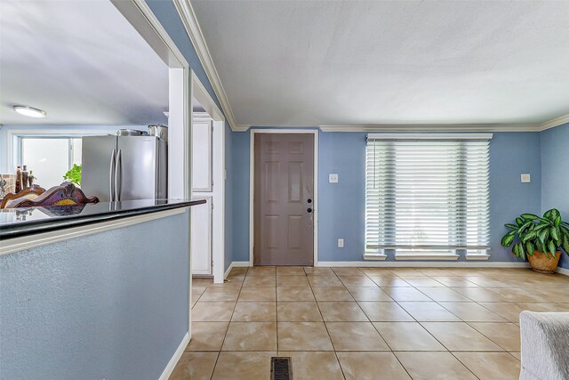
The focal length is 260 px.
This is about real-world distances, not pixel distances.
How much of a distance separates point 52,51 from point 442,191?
4.81 meters

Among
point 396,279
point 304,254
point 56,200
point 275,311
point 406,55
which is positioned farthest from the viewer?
point 304,254

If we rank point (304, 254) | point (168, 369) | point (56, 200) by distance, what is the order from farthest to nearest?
point (304, 254) > point (168, 369) > point (56, 200)

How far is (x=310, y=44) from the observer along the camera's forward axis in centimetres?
192

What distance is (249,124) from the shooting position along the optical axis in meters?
3.97

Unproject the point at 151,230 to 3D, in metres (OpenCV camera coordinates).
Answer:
(-0.68, 0.20, 1.34)

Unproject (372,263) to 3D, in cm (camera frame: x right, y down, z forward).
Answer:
(137, 114, 406)

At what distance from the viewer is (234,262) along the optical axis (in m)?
4.00

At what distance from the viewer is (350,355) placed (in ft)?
5.97

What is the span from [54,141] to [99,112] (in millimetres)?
1366

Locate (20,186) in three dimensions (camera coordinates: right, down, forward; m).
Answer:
(-2.25, -0.03, 2.24)

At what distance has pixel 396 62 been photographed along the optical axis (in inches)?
85.3

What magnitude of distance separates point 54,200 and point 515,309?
3719 mm

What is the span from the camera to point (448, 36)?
1799mm

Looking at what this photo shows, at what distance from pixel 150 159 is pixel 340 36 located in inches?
76.8

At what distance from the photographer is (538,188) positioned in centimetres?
403

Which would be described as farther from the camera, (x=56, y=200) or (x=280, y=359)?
(x=280, y=359)

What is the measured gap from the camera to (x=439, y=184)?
13.3 ft

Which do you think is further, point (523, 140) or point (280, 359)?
point (523, 140)

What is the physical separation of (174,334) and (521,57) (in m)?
3.26

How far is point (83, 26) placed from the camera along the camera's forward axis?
1.72 m

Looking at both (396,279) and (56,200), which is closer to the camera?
(56,200)

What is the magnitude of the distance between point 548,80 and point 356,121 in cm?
199
